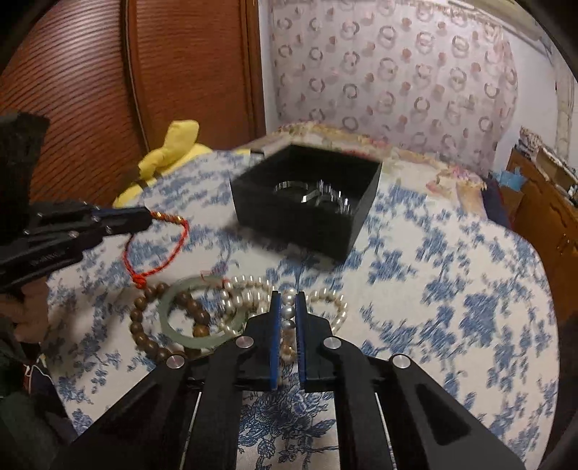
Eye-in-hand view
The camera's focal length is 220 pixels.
I want to know how far the point at (267, 372) is from the camera. In m, please. Reply in plain English. -> The point at (267, 372) sits about 0.070m away.
Find the depth of the point at (405, 81). In m, please. Reply in plain English. -> 1.302m, roughly.
What's the camera depth reading for the point at (183, 280), in m? Reply in plain English. -> I'd estimate 0.182m.
Let me know the depth of the point at (315, 218). In m, please. Reply in plain English. -> It's 0.186m away.
